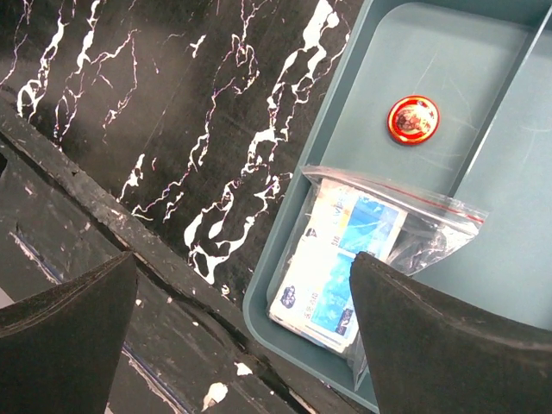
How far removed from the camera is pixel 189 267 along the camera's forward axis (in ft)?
0.89

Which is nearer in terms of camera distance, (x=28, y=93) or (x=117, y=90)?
(x=117, y=90)

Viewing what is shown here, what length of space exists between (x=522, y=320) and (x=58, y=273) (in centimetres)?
33.6

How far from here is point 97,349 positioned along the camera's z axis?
0.10 metres

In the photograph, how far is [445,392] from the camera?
80 mm

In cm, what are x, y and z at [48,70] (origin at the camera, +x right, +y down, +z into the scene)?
(-19.2, -11.6, 30.0)

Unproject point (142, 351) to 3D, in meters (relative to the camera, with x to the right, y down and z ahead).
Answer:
(-0.106, 0.115, 0.287)

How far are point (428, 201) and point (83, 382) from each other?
16.1 cm

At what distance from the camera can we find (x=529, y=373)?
0.06 metres

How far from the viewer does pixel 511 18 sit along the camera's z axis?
0.630 ft

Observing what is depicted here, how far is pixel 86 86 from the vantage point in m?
0.29

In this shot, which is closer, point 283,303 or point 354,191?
point 354,191

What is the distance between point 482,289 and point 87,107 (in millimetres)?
301

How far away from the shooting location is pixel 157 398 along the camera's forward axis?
28.2cm

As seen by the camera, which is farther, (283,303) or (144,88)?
(144,88)

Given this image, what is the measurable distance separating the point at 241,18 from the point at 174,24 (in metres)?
0.05

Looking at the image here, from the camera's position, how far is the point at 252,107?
0.802ft

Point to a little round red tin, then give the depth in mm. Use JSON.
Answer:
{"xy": [412, 119], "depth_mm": 206}
